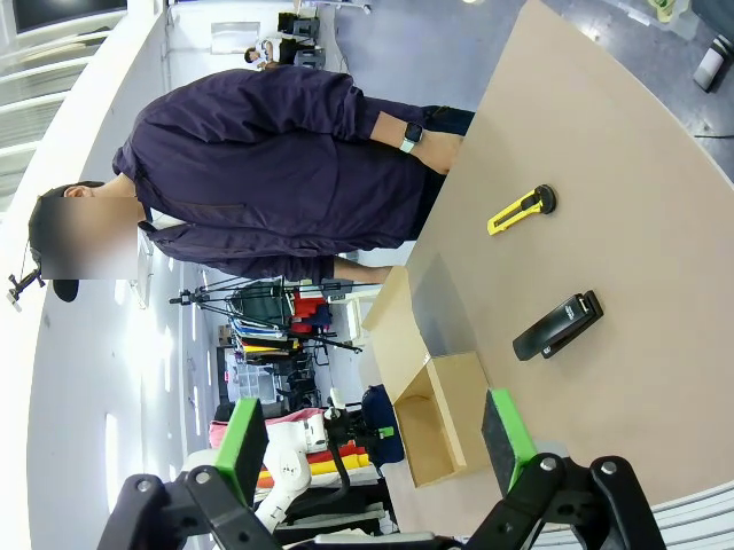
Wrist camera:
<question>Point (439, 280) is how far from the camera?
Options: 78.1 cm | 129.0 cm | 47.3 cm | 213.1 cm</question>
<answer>78.1 cm</answer>
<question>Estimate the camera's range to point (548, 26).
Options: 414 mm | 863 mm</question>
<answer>414 mm</answer>
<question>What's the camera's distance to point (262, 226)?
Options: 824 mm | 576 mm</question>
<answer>824 mm</answer>
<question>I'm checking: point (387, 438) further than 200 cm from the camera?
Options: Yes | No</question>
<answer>No</answer>
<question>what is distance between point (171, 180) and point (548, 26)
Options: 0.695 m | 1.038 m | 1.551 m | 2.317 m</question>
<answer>0.695 m</answer>
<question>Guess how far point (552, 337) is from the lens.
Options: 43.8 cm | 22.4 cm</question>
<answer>43.8 cm</answer>
